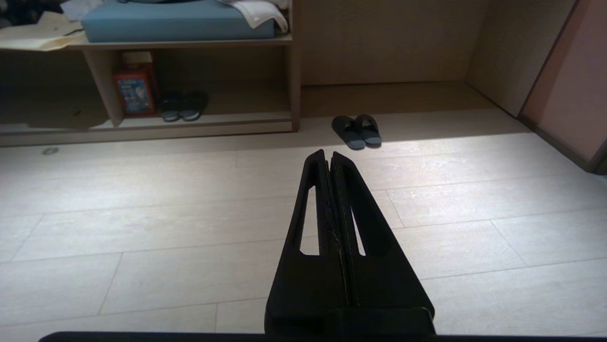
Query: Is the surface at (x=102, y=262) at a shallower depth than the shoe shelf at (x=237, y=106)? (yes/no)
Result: yes
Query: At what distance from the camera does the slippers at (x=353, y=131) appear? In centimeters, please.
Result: roughly 146.4 cm
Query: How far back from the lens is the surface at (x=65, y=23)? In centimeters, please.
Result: roughly 133.9 cm
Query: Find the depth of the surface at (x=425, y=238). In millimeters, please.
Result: roughly 987 mm
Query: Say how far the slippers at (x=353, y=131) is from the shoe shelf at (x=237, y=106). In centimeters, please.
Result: roughly 58.6 cm
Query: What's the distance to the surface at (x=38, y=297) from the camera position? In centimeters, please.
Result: roughly 79.9 cm
